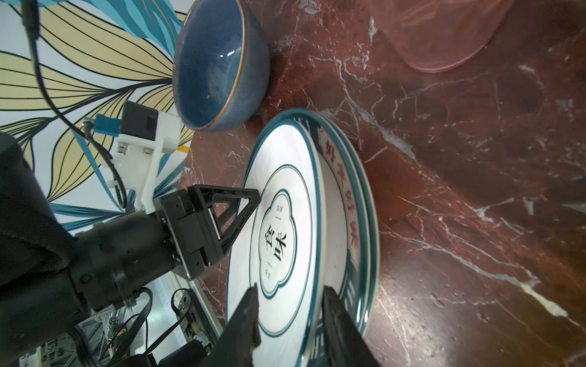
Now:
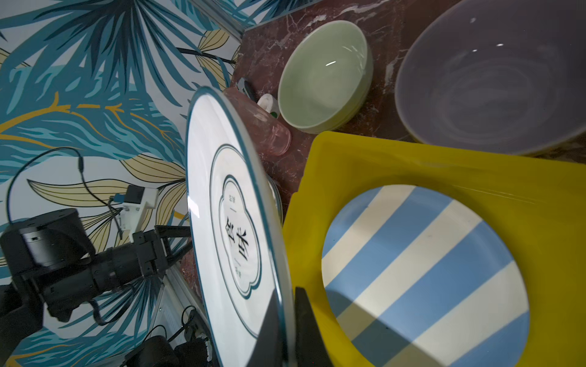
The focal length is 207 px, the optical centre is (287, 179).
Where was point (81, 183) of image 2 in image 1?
out of view
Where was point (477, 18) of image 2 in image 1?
out of view
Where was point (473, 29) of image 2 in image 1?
out of view
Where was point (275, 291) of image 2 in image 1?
moved
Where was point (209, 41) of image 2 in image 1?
out of view
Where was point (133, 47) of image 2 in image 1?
out of view
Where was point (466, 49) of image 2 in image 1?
out of view
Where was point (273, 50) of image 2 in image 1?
out of view
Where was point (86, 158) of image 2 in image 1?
out of view
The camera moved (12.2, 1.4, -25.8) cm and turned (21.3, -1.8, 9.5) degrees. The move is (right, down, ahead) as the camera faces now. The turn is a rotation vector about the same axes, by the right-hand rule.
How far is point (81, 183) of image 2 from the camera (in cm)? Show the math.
Same point in image 1: out of view, so can't triangulate
Depth by eye ≈ 49.4 cm
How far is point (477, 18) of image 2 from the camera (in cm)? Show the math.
Same point in image 1: out of view, so can't triangulate
Depth by eye ≈ 21.4 cm
